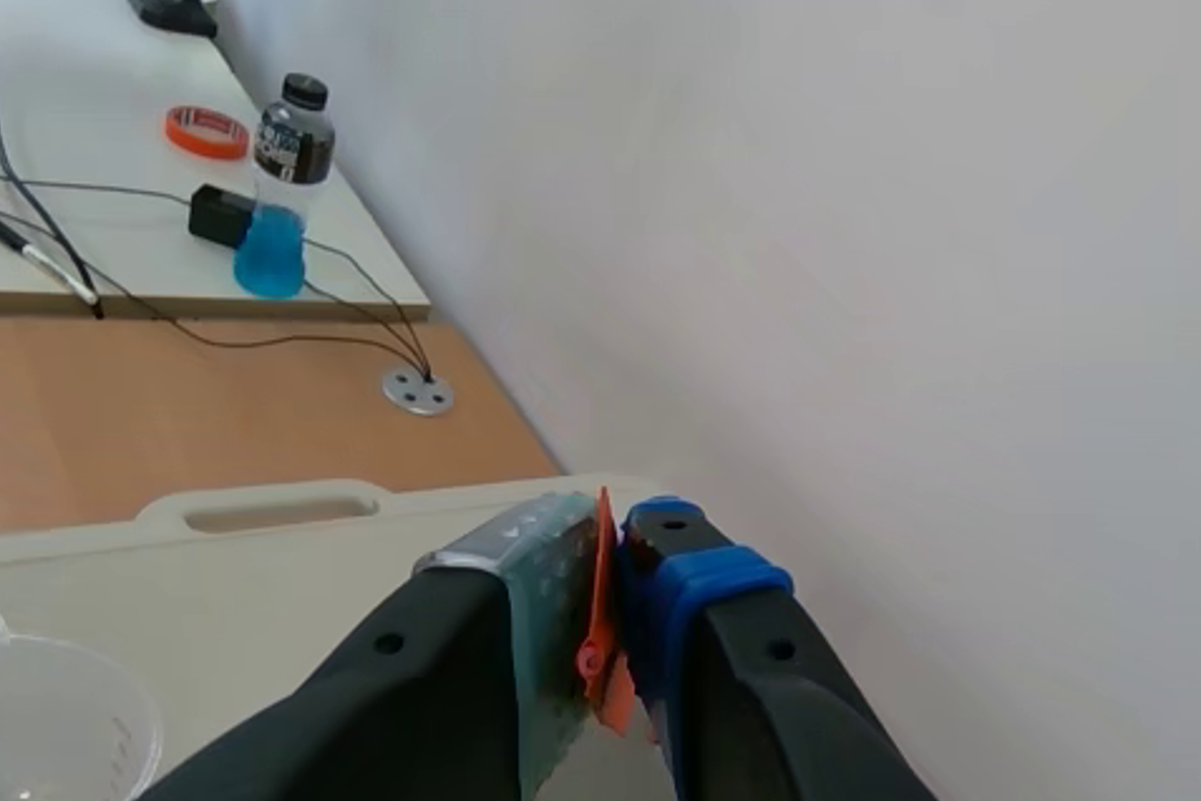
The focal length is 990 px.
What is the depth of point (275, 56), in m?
1.399
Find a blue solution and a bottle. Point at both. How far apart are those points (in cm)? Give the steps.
Blue solution: at (273, 250), depth ≈ 99.5 cm
Bottle: at (295, 139), depth ≈ 91.2 cm
Gap across the image ≈ 10.0 cm
Depth gap = 99.5 − 91.2 = 8.3 cm
Straight-line distance = √(gap across the image² + depth gap²) = √(10.0² + 8.3²) = 13.0 cm
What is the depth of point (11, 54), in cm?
113.1
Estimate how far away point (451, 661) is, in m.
0.089
